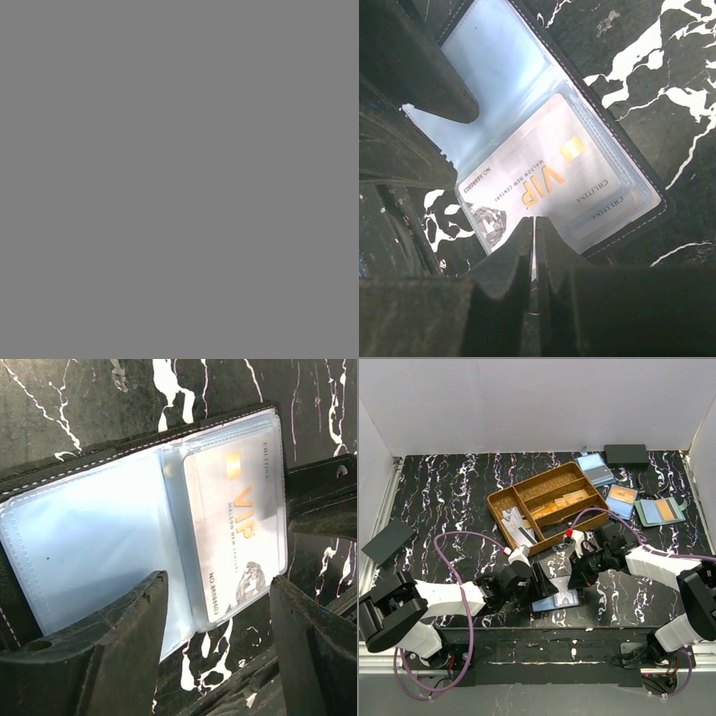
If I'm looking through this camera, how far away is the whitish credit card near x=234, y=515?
Maybe 17.0 cm.

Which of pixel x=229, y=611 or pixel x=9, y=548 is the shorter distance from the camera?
Should be pixel x=9, y=548.

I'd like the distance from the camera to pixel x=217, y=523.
I'd say 16.4 cm.

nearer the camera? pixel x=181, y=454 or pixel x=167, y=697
That's pixel x=181, y=454.

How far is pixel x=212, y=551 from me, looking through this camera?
I'd say 16.7 cm.

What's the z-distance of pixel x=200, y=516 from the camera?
That's 15.7 cm.

